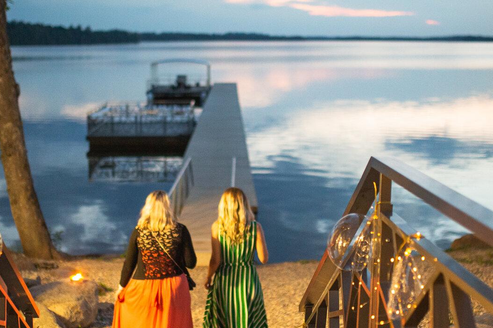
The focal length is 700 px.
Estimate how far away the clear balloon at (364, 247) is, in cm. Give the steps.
Opposite edges: (374, 213), (361, 272)
Actual size: about 23.1 cm
Size in the image = sqrt((374 - 361)^2 + (272 - 213)^2) = 60 px
Distance = focal length * actual size / size in the image = 700 * 23.1 / 60 = 269.5 cm
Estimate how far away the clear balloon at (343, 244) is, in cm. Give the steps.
Opposite edges: (356, 213), (337, 267)
Actual size: about 23.4 cm
Size in the image = sqrt((356 - 337)^2 + (267 - 213)^2) = 57 px
Distance = focal length * actual size / size in the image = 700 * 23.4 / 57 = 287.4 cm
